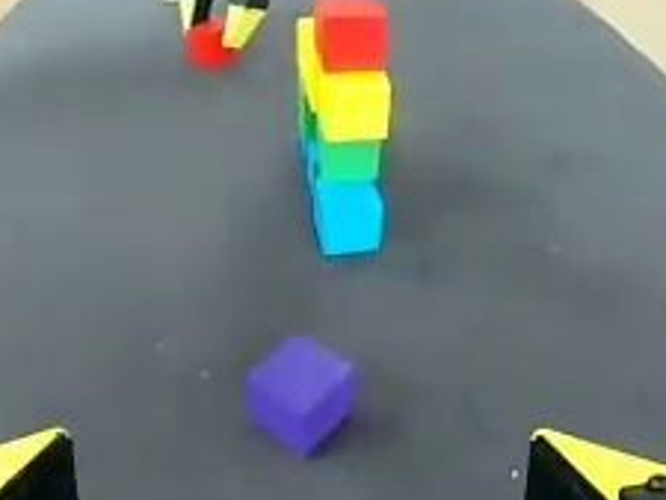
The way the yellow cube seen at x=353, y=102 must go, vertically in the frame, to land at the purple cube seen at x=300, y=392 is down.
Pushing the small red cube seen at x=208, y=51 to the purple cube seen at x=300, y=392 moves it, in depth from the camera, closer
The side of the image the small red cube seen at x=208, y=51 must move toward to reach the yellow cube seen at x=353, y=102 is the right.
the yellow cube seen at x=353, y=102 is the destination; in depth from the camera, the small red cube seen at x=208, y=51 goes closer
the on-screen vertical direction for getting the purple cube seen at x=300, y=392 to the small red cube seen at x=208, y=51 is up
